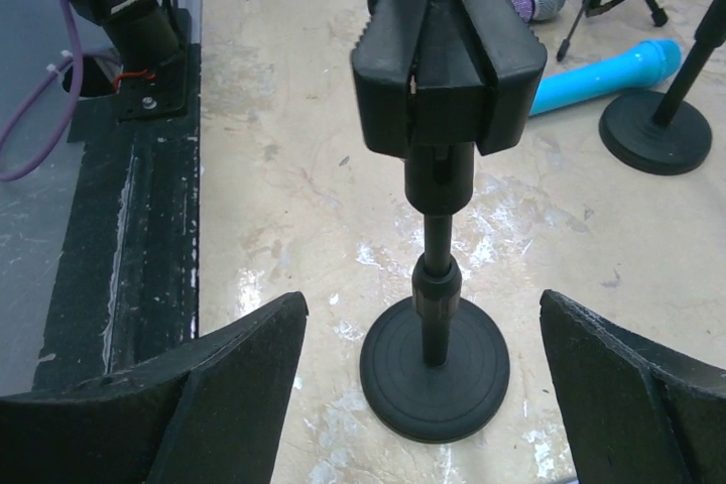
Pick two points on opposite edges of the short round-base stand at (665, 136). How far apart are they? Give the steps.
Physical span ≈ 10.7 cm
Opposite edges: (602, 114), (708, 152)
Span in pixels = √((708 - 602)² + (152 - 114)²) = 113 px
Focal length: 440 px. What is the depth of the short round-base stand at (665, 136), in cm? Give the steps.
Distance from the camera = focal length · physical span / span in pixels = 440 · 10.7 / 113 = 41.7 cm
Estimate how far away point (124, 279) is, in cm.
36.1
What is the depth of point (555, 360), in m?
0.134
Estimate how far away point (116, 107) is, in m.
0.466
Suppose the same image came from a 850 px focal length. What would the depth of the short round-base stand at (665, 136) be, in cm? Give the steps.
Distance from the camera = focal length · physical span / span in pixels = 850 · 10.7 / 113 = 80.5 cm
